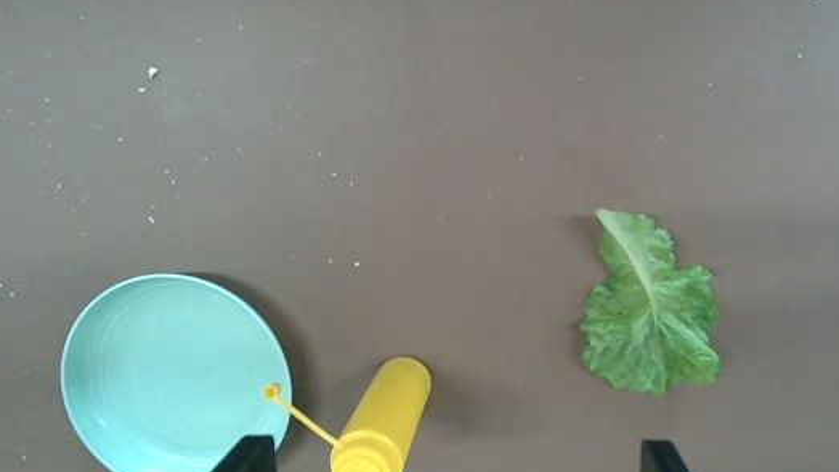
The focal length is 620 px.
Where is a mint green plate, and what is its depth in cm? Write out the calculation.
Position in the image: (170, 360)
Edges: (75, 430), (266, 327)
Size in the image = sqrt((266 - 75)^2 + (430 - 327)^2) = 217 px
Real size ≈ 18.9 cm
Distance from the camera = focal length * real size / size in the image = 620 * 18.9 / 217 = 54.0 cm
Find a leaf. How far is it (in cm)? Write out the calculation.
Position in the image: (648, 320)
Edges: (645, 390), (664, 229)
Size in the image = sqrt((664 - 645)^2 + (390 - 229)^2) = 162 px
Real size ≈ 13.8 cm
Distance from the camera = focal length * real size / size in the image = 620 * 13.8 / 162 = 52.8 cm
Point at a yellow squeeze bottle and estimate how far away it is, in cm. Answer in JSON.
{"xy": [369, 450], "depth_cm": 39.2}
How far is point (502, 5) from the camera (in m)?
0.490
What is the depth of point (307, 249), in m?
0.525
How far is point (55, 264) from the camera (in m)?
0.535
